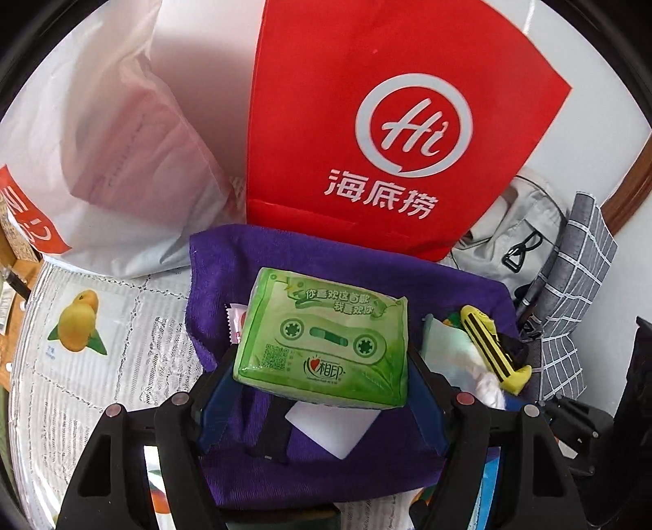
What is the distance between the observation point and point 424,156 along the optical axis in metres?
0.158

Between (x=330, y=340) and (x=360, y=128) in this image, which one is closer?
(x=330, y=340)

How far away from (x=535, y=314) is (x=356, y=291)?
0.912 feet

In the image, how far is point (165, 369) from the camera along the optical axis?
16.8 centimetres

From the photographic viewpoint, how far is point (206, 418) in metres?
0.067

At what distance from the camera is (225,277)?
0.607ft

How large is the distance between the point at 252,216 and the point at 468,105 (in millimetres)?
205

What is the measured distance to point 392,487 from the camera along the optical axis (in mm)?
134

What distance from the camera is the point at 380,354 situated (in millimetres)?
98

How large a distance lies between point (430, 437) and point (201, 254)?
0.190m

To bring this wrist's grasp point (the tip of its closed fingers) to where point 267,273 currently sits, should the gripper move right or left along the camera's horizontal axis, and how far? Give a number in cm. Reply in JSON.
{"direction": "left", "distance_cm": 2.5}

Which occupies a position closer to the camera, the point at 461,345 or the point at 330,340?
the point at 330,340

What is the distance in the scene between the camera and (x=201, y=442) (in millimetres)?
60

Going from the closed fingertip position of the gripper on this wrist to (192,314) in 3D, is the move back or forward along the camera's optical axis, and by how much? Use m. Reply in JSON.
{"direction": "forward", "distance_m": 0.032}

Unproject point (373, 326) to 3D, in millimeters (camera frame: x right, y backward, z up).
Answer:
(22, -104, -18)

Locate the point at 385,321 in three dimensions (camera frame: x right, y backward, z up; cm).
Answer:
(2.8, -10.6, -1.7)

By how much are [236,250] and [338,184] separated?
0.099 m

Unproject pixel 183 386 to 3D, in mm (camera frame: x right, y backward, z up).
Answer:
(-110, -165, -82)

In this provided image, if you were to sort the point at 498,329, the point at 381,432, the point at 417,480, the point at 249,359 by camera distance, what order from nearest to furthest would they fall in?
the point at 249,359 < the point at 417,480 < the point at 381,432 < the point at 498,329

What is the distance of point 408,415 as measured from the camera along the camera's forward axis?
0.636 feet

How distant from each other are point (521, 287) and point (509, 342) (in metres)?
0.117

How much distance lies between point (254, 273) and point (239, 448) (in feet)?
0.466

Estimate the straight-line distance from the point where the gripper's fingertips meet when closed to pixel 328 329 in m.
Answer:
0.033

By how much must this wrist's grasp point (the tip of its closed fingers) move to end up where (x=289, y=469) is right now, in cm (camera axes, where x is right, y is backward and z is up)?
(-2.4, -1.6, -10.3)

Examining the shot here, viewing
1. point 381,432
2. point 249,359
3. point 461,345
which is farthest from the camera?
point 461,345

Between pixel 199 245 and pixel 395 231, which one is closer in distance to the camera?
pixel 199 245

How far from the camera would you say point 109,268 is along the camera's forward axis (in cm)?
15.5
